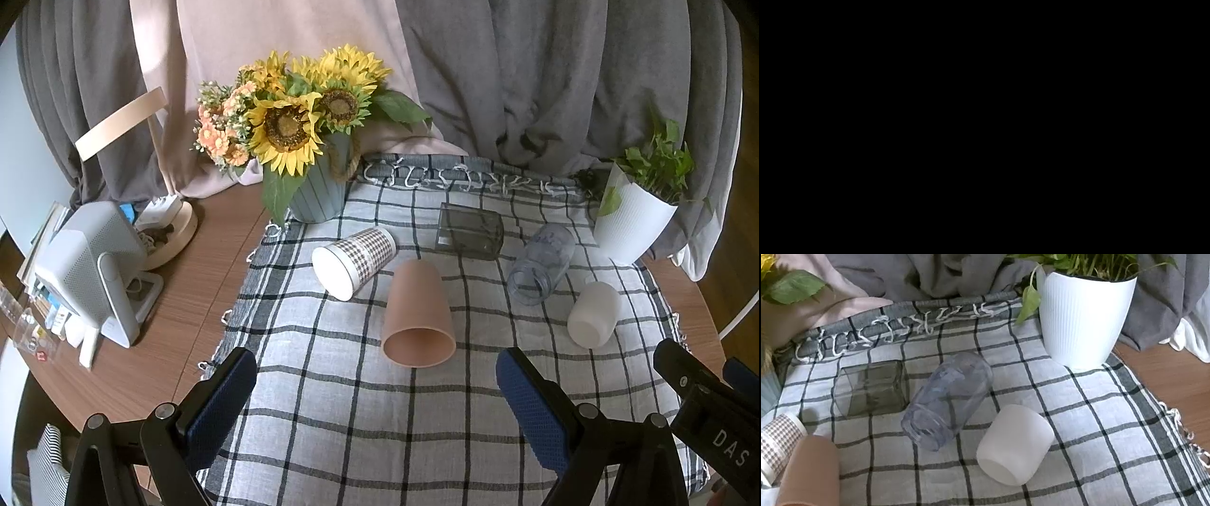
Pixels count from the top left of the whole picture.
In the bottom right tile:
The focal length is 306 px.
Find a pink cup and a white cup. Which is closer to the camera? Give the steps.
Pink cup: at (808, 485), depth ≈ 26.7 cm
White cup: at (1016, 443), depth ≈ 29.3 cm
Comparison: 26.7 < 29.3
Closer: pink cup
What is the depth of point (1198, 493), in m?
0.289
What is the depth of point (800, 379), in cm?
47.6
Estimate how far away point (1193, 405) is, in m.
0.384
